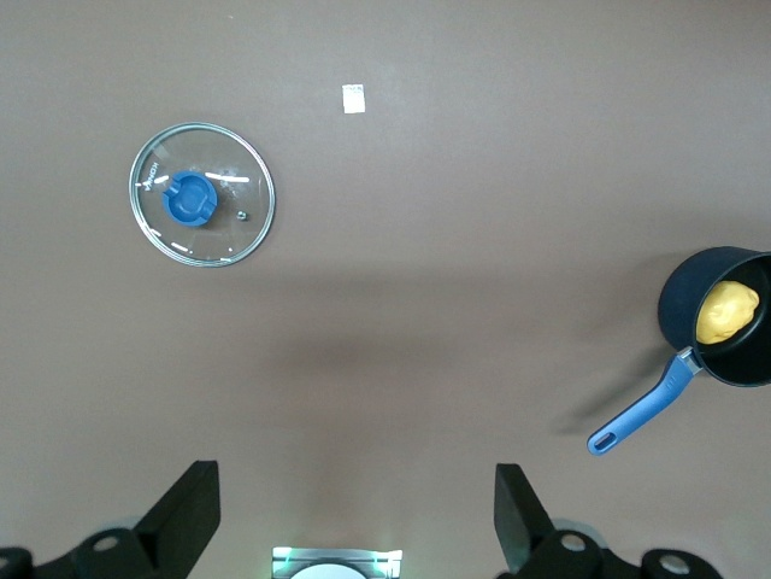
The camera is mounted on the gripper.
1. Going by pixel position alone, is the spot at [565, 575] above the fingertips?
No.
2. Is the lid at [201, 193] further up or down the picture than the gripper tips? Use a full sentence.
In the picture, the lid at [201, 193] appears further up.
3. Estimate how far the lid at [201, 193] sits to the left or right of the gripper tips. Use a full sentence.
The TCP must translate sideways to align with the lid at [201, 193], by 20.0 cm left.
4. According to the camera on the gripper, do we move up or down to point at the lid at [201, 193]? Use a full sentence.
In image space, the end effector points at the lid at [201, 193] after moving up.
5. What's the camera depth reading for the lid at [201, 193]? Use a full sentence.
From where the picture was taken, the lid at [201, 193] is about 51.9 cm away.
